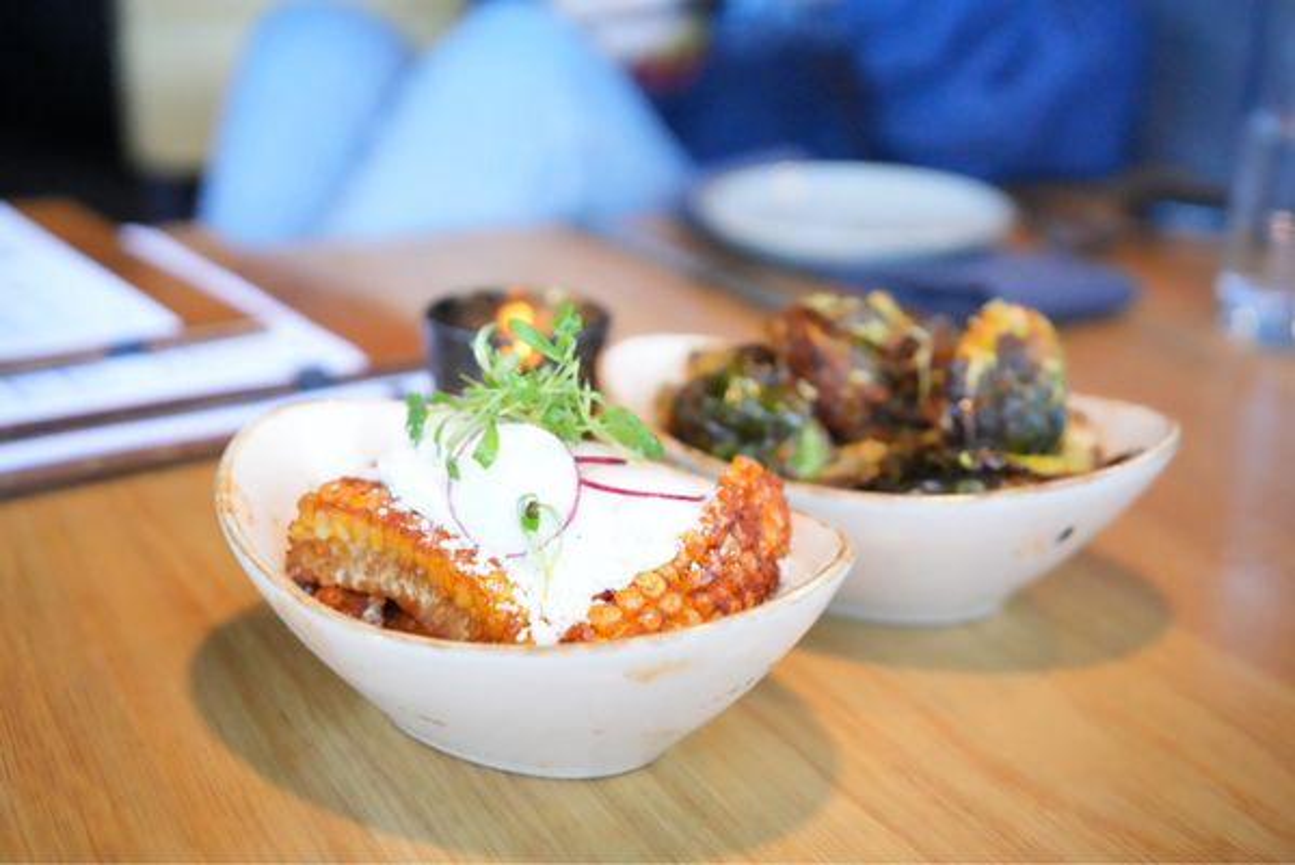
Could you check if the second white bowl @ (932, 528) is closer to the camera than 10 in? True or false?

False.

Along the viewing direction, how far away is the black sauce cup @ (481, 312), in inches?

28.9

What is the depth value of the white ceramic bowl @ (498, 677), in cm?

52.9

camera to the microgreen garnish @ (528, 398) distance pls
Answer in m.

0.575

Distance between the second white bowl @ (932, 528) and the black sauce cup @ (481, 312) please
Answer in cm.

18.5

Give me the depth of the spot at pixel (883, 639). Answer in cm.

65.9

